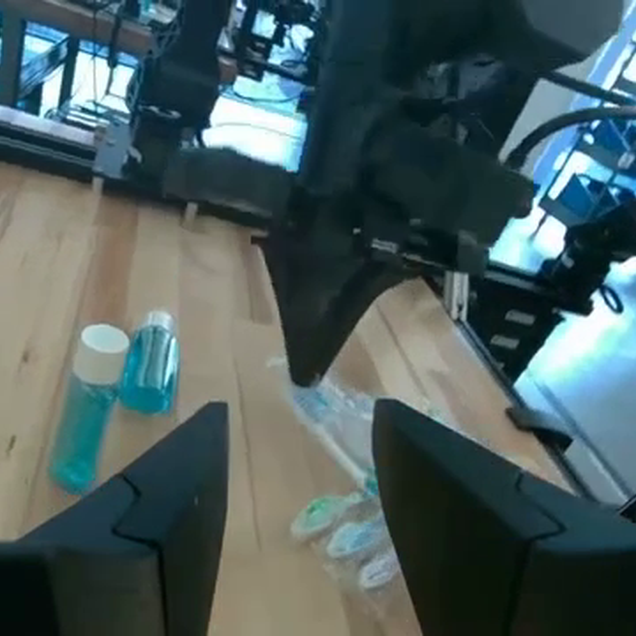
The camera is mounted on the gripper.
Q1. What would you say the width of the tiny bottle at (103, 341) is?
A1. approx. 2.3 centimetres

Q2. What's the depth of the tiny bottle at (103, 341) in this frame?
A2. approx. 26.4 centimetres

